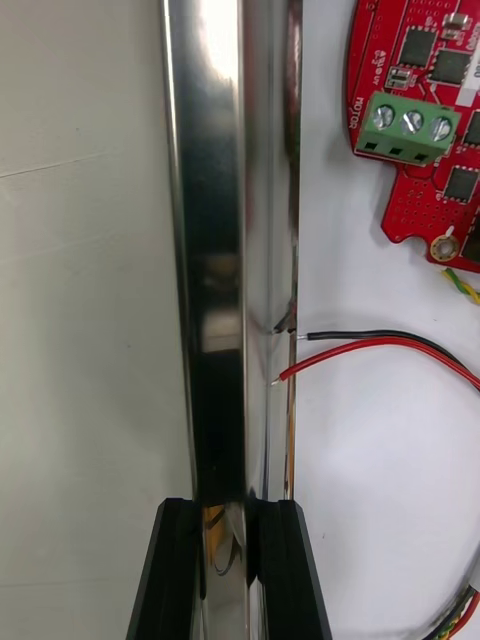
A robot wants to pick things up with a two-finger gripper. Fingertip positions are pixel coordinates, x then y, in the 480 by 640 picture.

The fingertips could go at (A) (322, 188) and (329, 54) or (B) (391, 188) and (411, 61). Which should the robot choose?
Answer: B

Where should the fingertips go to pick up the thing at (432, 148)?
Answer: [[386, 211], [420, 32]]

